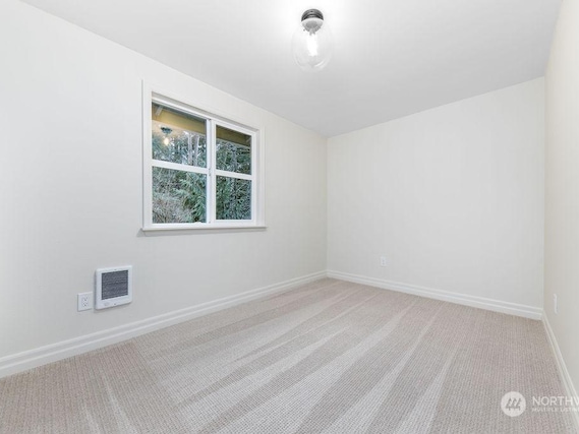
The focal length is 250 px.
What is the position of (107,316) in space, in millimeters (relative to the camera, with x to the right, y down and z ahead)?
(-1332, 733, 1926)

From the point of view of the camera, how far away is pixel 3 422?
1.20 meters

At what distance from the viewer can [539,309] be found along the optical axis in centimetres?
221

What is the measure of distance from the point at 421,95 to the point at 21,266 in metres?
3.52

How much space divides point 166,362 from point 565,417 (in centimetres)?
215

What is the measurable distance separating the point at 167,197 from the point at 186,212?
0.22m

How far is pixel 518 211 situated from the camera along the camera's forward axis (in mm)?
2337

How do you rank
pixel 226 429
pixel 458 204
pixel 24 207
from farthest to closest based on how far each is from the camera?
pixel 458 204, pixel 24 207, pixel 226 429

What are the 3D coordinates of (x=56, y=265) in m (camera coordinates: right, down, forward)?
(-1.52, 0.32, 1.73)

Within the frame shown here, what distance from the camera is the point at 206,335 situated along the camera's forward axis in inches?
80.4

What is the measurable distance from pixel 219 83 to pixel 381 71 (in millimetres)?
1510

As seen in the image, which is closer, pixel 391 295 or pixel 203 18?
pixel 203 18

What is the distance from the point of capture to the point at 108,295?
6.31ft

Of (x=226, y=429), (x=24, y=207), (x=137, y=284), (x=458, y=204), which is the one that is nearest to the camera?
(x=226, y=429)

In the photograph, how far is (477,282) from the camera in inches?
101

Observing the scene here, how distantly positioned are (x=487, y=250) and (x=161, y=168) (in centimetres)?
326

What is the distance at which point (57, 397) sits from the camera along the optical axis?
53.8 inches

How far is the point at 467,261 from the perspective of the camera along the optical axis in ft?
8.65

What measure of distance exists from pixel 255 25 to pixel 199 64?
0.69 meters

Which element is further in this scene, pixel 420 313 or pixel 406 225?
pixel 406 225

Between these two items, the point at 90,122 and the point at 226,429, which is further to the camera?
the point at 90,122

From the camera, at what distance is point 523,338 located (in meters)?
1.87

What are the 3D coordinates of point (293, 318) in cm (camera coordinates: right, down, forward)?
(4, 94, 234)
